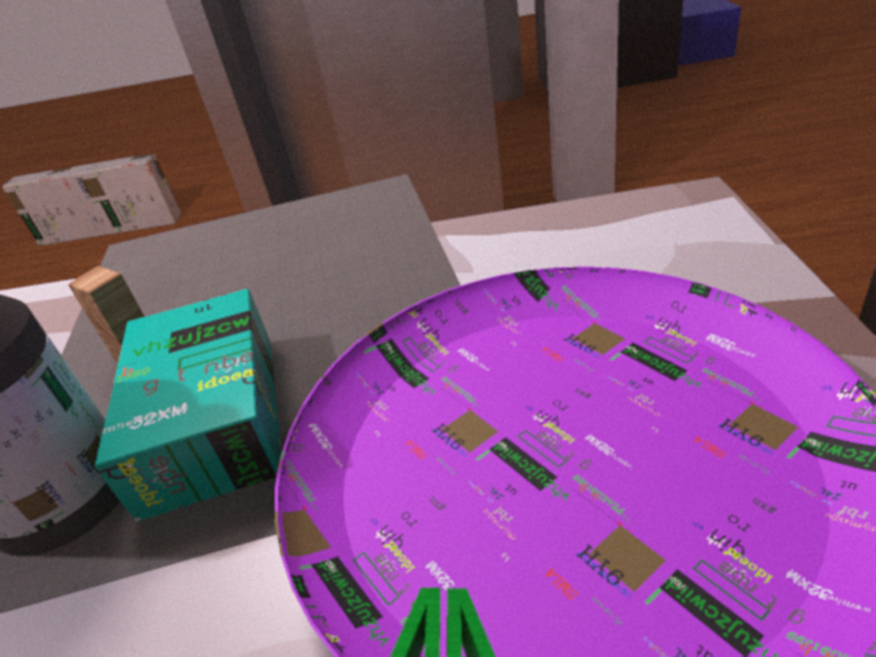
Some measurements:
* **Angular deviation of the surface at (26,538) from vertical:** 1 deg
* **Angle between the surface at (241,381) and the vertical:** 90 deg
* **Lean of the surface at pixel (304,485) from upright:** 56 deg
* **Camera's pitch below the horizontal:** 37 deg
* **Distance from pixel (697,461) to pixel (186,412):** 9 inches
